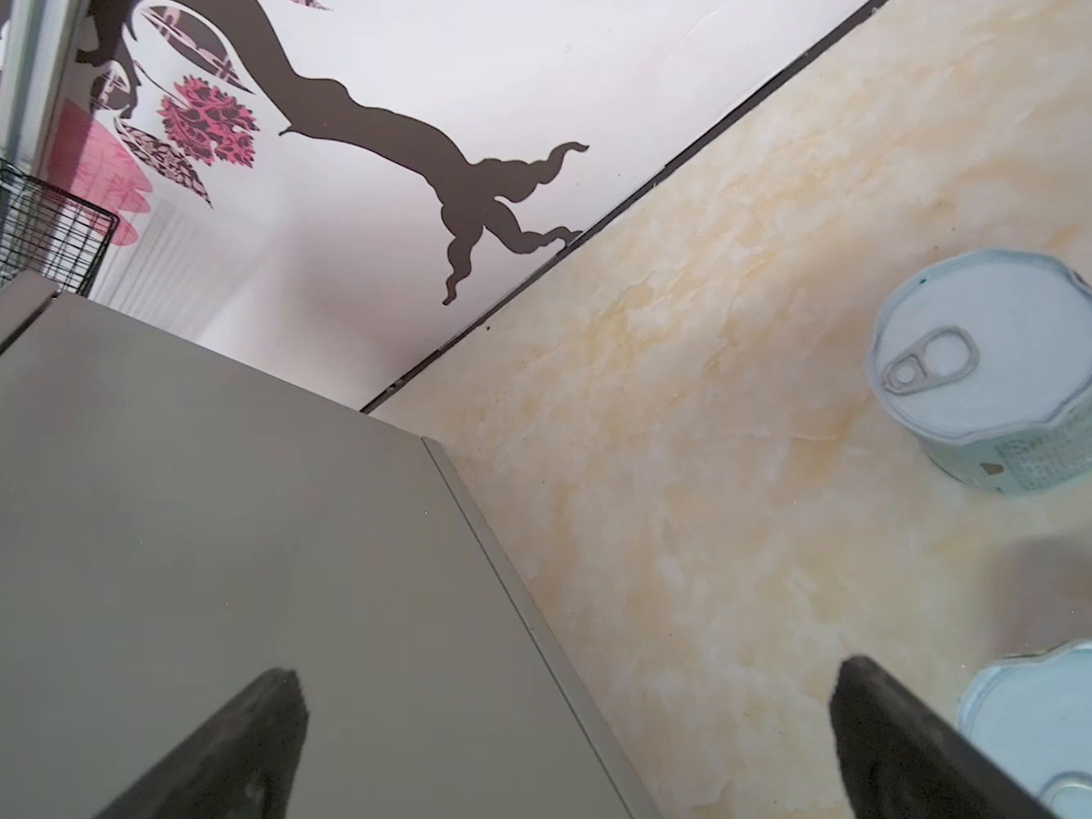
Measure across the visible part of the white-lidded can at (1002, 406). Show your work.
Actual span ≈ 9.0 cm
Opposite edges: (967, 254), (1023, 493)
Span in pixels = sqrt((1023 - 967)^2 + (493 - 254)^2) = 245 px
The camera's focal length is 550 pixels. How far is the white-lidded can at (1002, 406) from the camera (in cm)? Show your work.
Depth = focal length * actual span / span in pixels = 550 * 9.0 / 245 = 20.2 cm
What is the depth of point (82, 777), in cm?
15.5
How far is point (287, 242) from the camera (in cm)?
60.6
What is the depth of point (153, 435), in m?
0.312
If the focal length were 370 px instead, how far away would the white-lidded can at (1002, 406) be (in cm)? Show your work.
Depth = focal length * actual span / span in pixels = 370 * 9.0 / 245 = 13.6 cm
